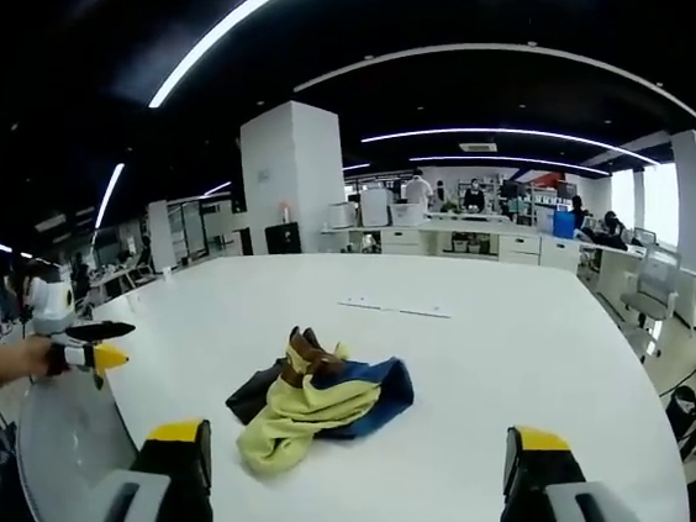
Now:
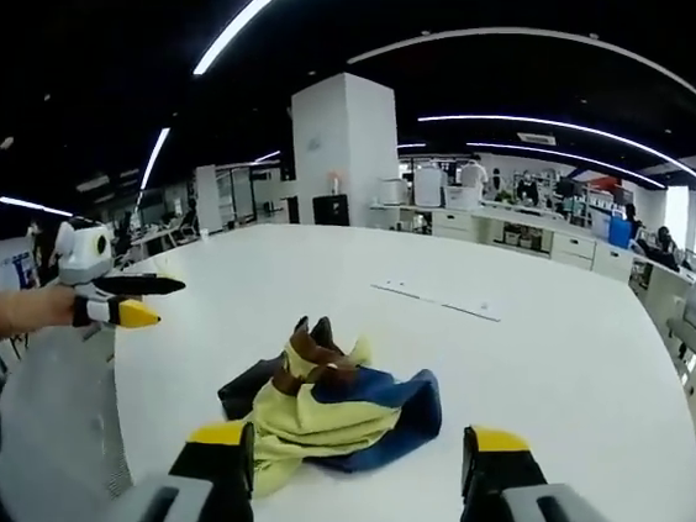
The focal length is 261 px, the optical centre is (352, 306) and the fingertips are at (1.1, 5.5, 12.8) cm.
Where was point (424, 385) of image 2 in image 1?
[394, 364]
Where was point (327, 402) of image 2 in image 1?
[324, 388]
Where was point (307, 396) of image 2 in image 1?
[309, 385]
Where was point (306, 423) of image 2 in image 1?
[313, 403]
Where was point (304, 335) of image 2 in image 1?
[299, 339]
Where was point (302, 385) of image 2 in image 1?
[305, 377]
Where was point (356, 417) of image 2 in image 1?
[349, 393]
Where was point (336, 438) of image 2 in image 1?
[336, 413]
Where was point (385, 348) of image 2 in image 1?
[358, 350]
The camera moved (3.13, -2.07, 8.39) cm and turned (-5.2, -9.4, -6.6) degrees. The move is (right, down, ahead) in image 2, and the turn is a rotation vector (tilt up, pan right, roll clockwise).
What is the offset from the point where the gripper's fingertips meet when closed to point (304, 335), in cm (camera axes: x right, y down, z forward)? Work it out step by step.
Match in image 1: (299, 339)
Lens distortion: small
Corrected for the turn = (299, 339) rotated by (5.2, 9.4, 6.6) degrees = (341, 311)
Disparity in x = 341 - 304 = 37 px
Pixels from centre = 341 - 352 = -11 px
Depth = (focal length * move right - pixels from centre * move ahead) / disparity = (261 * 3.13 - (-11) * 8.39) / 37 = (816.93 - (-92.29)) / 37 = 909.22 / 37 = 24.6 cm
Right of the camera = (x - centre x) * depth / focal length = (304 - 352) * 24.6 / 261 = -4.5 cm
Down from the camera = (y - centre y) * depth / focal length = (335 - 306) * 24.6 / 261 = 2.7 cm
Offset = (right, down, depth) - fingertips = (-4.5, 2.7, 24.6) - (1.1, 5.5, 12.8) = (-5.6, -2.8, 11.8) cm
Between the fingers? no
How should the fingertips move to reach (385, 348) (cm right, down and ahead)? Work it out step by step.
Match in image 1: (358, 350)
Lens distortion: small
Corrected for the turn = (358, 350) rotated by (5.2, 9.4, 6.6) degrees = (397, 329)
Disparity in y = 329 - 348 = -19 px
Pixels from centre = 329 - 306 = 23 px
Depth = (focal length * move down - pixels from centre * move ahead) / disparity = (261 * (-2.07) - 23 * 8.39) / (-19) = (-540.27 - 192.97) / (-19) = -733.24 / (-19) = 38.6 cm
Right of the camera ~ 4.9 cm
Down from the camera ~ 6.4 cm
Offset = (right, down, depth) - fingertips = (4.9, 6.4, 38.6) - (1.1, 5.5, 12.8) = (3.8, 0.9, 25.8) cm
Between the fingers? no
